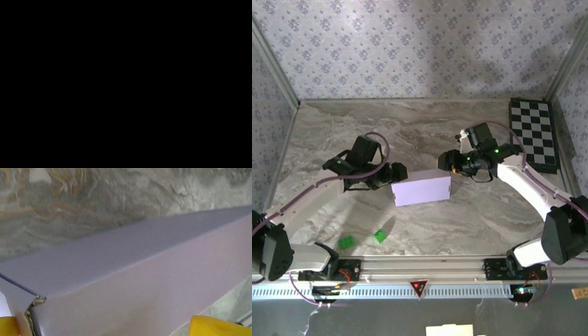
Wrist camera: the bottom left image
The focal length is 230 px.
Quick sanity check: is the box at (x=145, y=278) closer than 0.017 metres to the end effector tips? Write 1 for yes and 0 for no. 0
